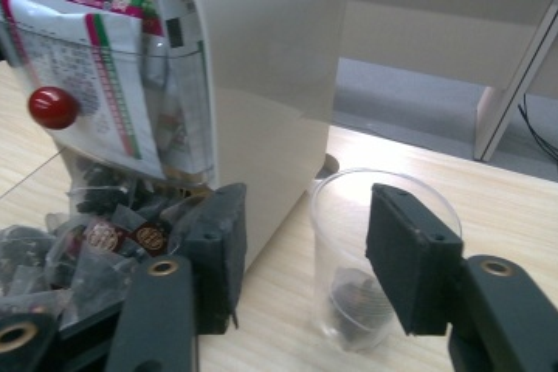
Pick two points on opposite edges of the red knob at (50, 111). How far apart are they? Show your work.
True span ~ 1.6 cm
Edge pixels: (43, 126), (61, 90)
Apparent span = sqrt((61 - 43)**2 + (126 - 90)**2) = 40 px
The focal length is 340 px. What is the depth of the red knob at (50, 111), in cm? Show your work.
Depth = focal length * true span / apparent span = 340 * 1.6 / 40 = 13.6 cm
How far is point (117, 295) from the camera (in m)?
0.171
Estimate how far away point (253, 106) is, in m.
0.152
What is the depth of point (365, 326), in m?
0.186
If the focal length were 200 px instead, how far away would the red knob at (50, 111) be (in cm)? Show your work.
Depth = focal length * true span / apparent span = 200 * 1.6 / 40 = 8.0 cm
